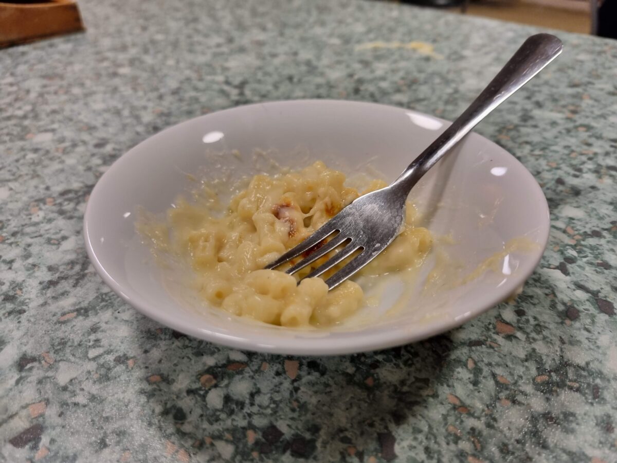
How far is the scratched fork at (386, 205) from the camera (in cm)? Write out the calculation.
Opposite edges: (292, 274), (561, 40)
Physical span ~ 16.2 cm
Apparent span = sqrt((561 - 292)**2 + (274 - 40)**2) = 357 px
Focal length ~ 460 px
Depth = focal length * physical span / apparent span = 460 * 16.2 / 357 = 20.9 cm
